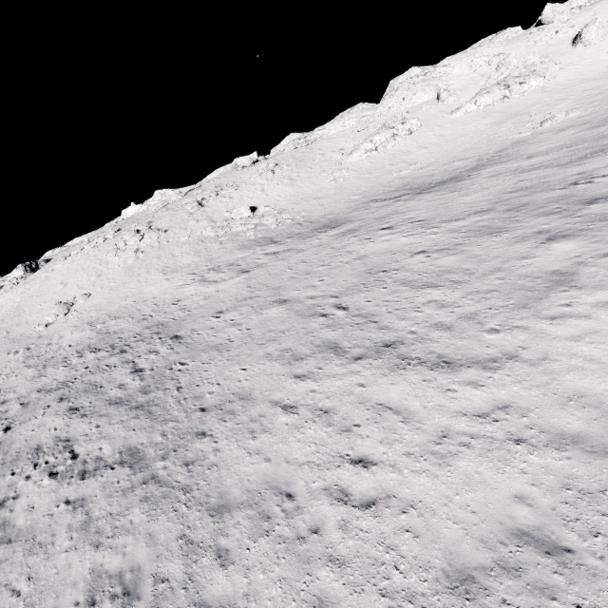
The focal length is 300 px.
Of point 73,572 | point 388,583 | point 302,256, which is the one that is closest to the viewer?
point 388,583

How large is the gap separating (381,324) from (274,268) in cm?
1188

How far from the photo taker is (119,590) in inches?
286

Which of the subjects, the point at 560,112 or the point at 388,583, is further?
the point at 560,112

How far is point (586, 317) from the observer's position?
10.0 m

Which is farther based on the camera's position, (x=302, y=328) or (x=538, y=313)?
(x=302, y=328)

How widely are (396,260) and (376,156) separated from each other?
3147 cm

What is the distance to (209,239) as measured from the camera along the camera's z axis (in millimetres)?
34094

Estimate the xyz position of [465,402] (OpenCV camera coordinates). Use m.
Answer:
(4.77, 2.90, 8.96)

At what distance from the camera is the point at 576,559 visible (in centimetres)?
560

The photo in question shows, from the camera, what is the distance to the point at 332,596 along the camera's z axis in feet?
20.3

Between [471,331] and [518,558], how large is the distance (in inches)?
274

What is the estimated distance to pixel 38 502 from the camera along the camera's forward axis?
33.3ft

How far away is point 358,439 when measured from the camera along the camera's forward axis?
8.98m

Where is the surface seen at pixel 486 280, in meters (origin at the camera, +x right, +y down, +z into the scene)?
(8.02, -1.02, 13.33)

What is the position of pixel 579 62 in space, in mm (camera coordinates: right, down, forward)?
(35632, -31216, 39250)

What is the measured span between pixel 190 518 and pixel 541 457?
9.09 metres

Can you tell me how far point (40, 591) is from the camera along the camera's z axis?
303 inches

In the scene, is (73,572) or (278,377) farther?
(278,377)

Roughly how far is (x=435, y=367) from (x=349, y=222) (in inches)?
761

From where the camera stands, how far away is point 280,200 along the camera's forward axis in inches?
1537

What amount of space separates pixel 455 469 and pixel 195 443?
8.14 meters

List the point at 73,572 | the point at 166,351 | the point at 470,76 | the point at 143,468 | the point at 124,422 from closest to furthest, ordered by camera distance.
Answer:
the point at 73,572
the point at 143,468
the point at 124,422
the point at 166,351
the point at 470,76
